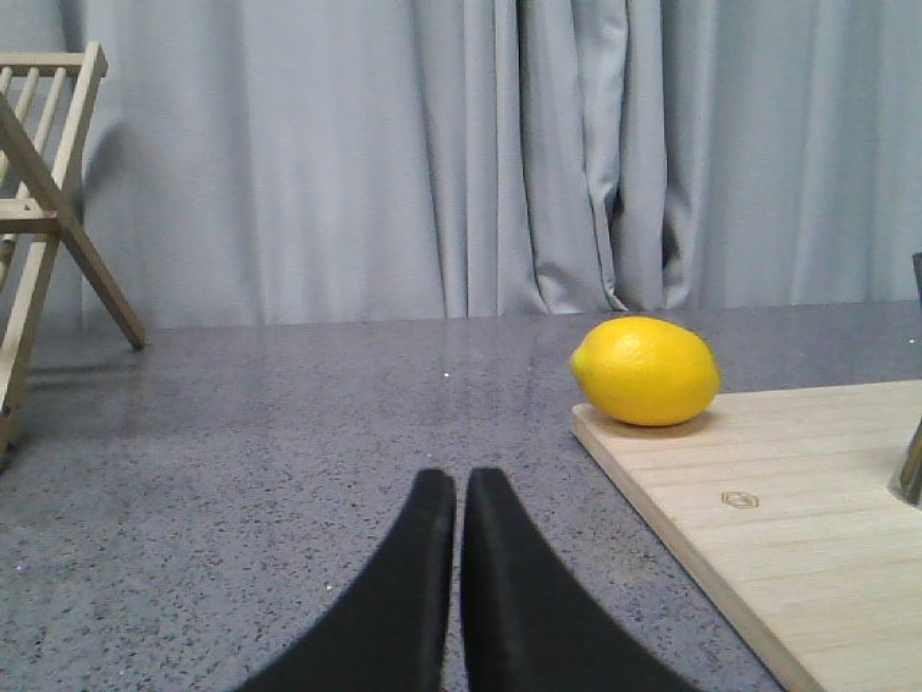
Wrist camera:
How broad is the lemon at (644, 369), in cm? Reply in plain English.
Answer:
The width across the lemon at (644, 369) works out to 8.6 cm.
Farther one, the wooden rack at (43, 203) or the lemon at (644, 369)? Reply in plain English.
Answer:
Of the wooden rack at (43, 203) and the lemon at (644, 369), the more distant from the viewpoint is the wooden rack.
